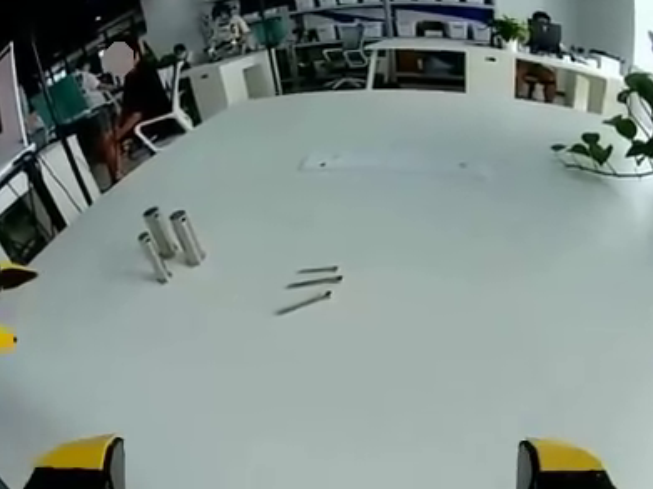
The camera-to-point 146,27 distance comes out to 446.8 cm.
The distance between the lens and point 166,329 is 31.0 cm.
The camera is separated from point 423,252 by 35.7 cm.
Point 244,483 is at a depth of 18.7 cm.
